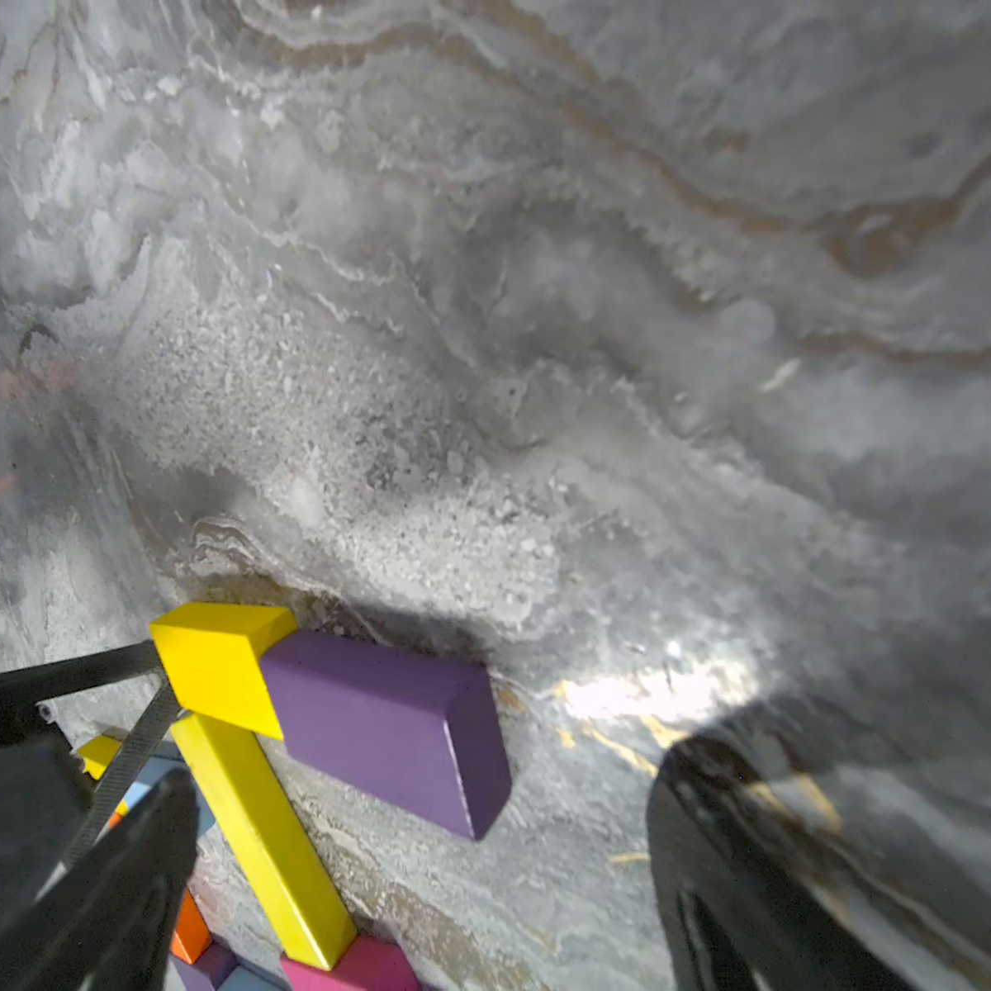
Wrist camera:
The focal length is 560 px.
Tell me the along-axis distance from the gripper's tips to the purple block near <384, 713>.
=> 2.1 centimeters
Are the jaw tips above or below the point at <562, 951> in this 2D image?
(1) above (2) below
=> 1
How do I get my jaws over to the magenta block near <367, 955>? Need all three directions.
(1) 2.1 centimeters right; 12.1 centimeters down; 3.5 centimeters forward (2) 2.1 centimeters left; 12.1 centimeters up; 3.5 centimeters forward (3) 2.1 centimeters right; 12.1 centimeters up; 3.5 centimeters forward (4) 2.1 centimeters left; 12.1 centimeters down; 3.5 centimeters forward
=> 4
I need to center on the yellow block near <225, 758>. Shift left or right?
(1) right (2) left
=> 2
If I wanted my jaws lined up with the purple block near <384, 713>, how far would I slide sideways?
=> 1.0 centimeters left
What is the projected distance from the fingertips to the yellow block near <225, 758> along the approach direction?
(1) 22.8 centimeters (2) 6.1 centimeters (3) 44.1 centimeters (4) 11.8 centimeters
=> 2
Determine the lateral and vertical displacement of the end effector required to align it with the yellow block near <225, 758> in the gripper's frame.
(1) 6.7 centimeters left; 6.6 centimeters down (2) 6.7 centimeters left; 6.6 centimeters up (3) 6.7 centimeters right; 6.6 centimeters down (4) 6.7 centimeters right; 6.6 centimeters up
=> 1
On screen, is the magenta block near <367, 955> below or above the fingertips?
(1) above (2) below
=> 2
